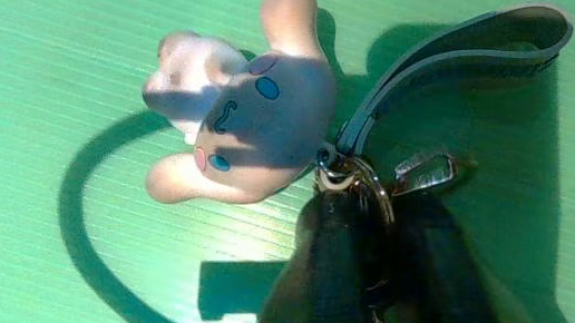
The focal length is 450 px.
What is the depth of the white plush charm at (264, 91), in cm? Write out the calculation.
True span ≈ 4.3 cm
Edge pixels: (143, 98), (334, 87)
Apparent span = √((334 - 143)² + (98 - 87)²) = 191 px
Depth = focal length · true span / apparent span = 450 · 4.3 / 191 = 10.1 cm
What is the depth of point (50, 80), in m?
0.104
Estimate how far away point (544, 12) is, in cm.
10.7
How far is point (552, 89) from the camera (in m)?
0.103
